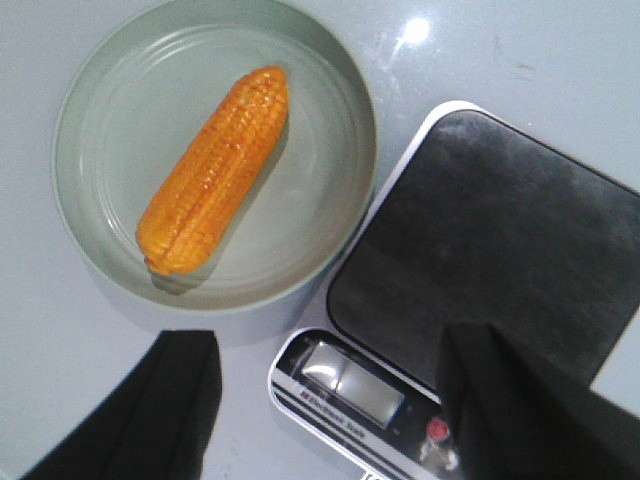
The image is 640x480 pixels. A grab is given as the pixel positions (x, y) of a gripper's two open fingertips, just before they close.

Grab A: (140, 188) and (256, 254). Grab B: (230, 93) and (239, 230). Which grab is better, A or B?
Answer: A

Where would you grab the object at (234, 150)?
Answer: [[172, 153], [273, 210]]

